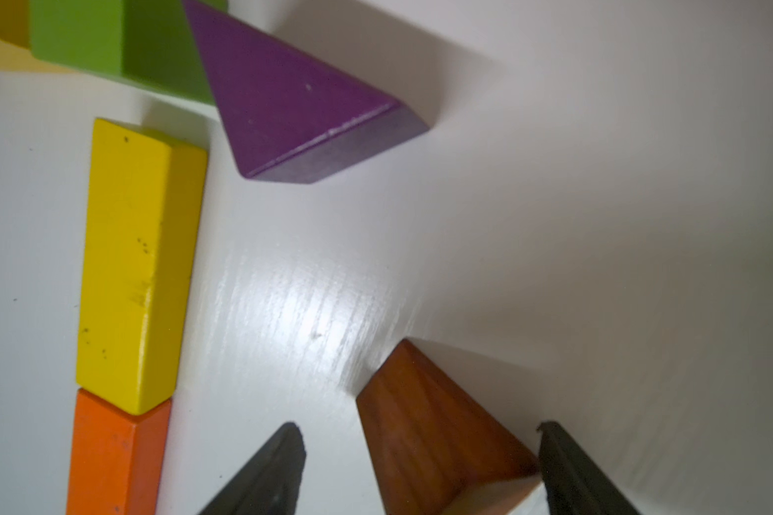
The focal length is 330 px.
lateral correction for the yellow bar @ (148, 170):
Left.
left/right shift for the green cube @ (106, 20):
Left by 2.9 in.
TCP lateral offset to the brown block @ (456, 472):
Right by 0.4 in.
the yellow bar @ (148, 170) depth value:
4.0 in.
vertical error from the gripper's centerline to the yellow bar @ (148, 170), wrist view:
Up by 2.5 in.
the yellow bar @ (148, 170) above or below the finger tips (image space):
Above.
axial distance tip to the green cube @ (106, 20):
1.2 in.
